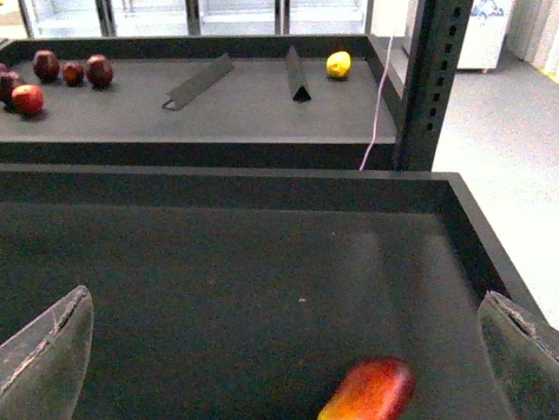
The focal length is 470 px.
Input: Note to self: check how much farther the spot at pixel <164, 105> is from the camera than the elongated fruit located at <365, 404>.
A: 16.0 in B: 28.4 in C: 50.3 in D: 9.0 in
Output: B
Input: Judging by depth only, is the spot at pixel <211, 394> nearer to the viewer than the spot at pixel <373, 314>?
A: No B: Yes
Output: B
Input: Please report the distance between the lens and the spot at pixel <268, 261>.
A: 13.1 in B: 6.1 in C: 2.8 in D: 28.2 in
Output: D
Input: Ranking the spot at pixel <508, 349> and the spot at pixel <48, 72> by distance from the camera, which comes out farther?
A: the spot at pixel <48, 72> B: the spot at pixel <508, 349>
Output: A
